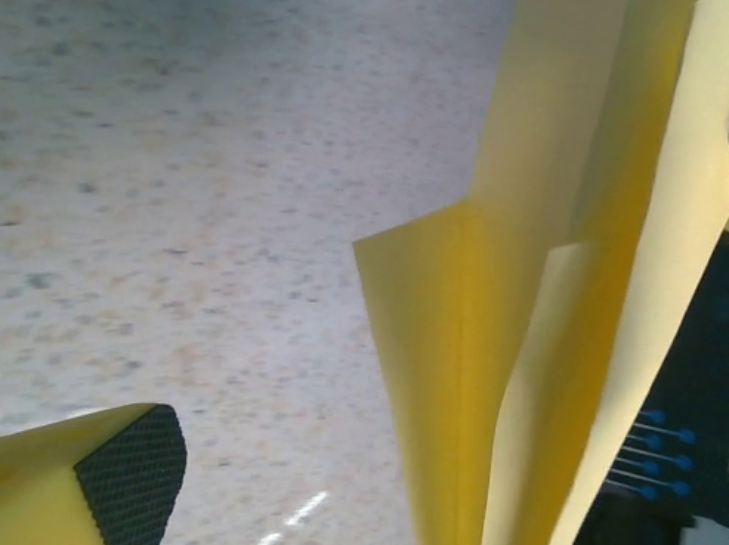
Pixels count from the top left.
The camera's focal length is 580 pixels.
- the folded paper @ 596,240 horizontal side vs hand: Right
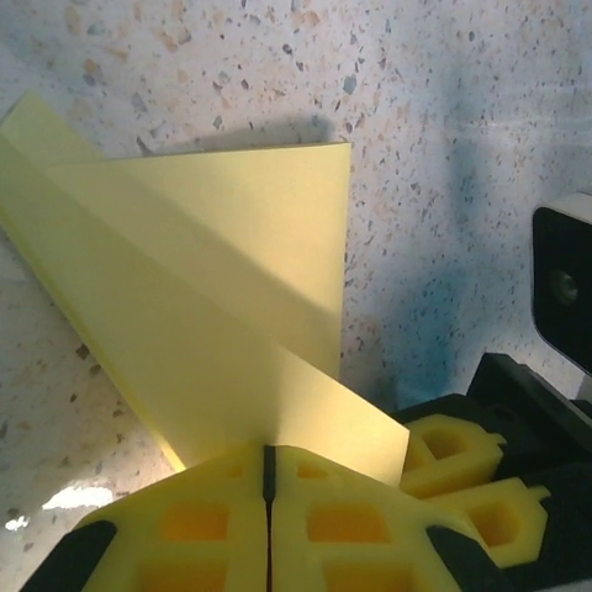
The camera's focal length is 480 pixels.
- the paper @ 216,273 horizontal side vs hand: Left
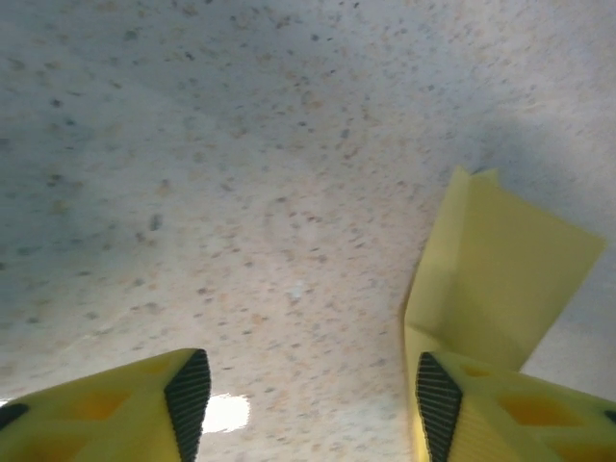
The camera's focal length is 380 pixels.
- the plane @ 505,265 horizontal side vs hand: Right
